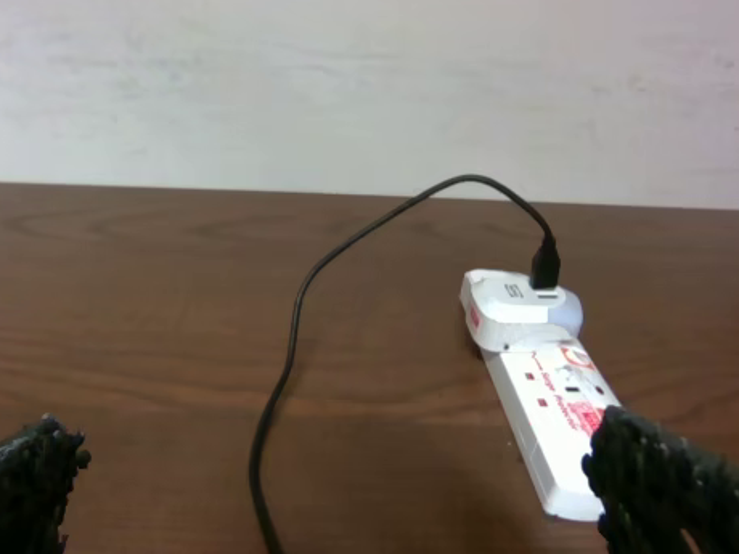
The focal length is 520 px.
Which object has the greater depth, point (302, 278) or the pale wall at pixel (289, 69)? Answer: pale wall at pixel (289, 69)
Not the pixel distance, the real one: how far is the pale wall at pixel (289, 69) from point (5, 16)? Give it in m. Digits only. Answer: 0.292
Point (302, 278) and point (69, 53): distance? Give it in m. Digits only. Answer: 0.352
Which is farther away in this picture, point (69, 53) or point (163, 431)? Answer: point (69, 53)
